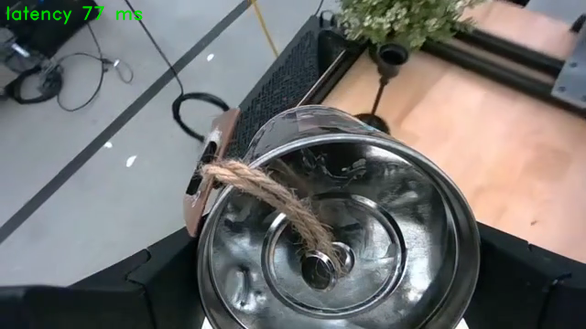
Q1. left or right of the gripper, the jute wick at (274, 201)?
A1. left

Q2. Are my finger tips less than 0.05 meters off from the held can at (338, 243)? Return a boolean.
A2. true

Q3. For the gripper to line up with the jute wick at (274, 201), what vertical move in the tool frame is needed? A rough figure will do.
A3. up by 0.02 meters

